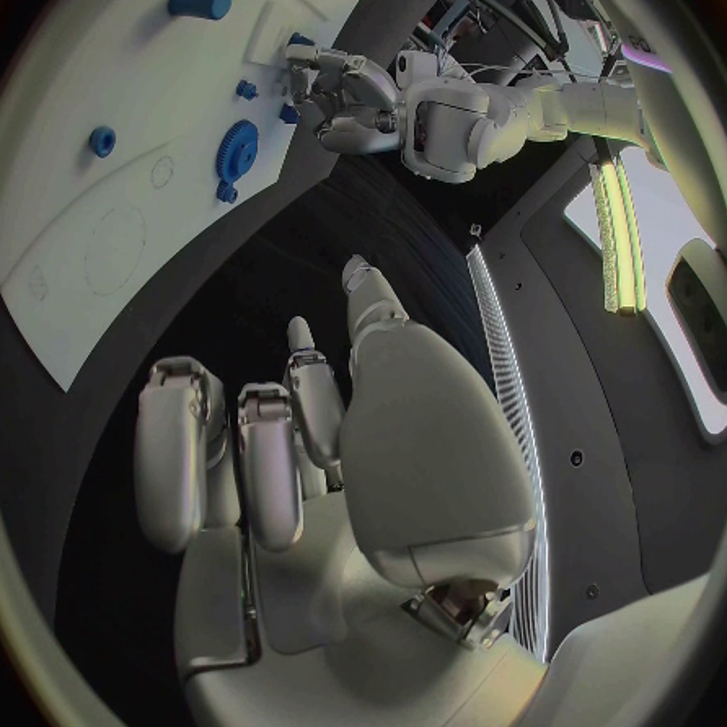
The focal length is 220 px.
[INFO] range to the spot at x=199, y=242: 9 inches
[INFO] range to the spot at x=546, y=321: 55 inches
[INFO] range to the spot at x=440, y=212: 95 inches
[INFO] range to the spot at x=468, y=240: 101 inches
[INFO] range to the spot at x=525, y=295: 65 inches
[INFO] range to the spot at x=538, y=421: 47 inches
